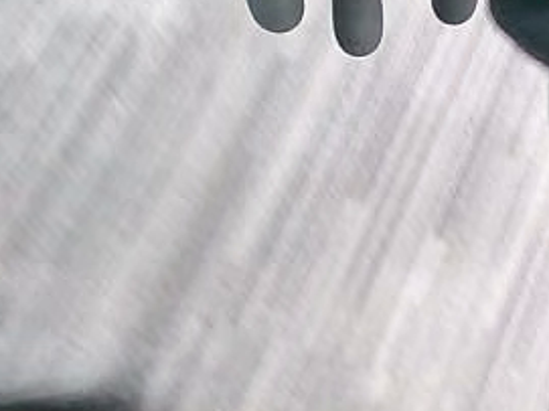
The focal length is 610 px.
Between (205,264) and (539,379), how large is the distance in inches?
16.47

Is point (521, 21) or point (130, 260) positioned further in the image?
point (130, 260)

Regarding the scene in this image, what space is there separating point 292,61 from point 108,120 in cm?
17.2

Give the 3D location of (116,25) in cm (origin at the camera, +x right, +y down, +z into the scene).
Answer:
(-13.7, -16.1, 55.3)

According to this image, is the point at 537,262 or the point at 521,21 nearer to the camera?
the point at 521,21

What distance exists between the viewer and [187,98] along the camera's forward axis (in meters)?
0.57

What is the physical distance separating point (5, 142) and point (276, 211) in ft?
0.77

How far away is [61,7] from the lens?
54.4cm

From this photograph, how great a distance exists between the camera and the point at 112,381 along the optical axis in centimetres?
59.2

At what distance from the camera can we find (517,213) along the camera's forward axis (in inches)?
26.26

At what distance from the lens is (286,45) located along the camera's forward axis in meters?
0.58

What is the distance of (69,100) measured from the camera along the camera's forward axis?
21.91 inches

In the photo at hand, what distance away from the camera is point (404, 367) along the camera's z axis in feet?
2.15

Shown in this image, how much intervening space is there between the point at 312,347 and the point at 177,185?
8.18 inches

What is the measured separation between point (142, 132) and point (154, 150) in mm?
19

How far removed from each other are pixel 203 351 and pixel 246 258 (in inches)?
3.58

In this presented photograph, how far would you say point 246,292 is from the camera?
1.991ft

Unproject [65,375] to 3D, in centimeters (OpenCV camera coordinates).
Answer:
(-17.0, 13.8, 58.2)

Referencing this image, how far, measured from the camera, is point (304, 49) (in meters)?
0.58

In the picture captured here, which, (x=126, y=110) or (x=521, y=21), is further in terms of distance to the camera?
(x=126, y=110)

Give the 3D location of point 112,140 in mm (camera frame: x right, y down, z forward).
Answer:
(-139, -60, 567)
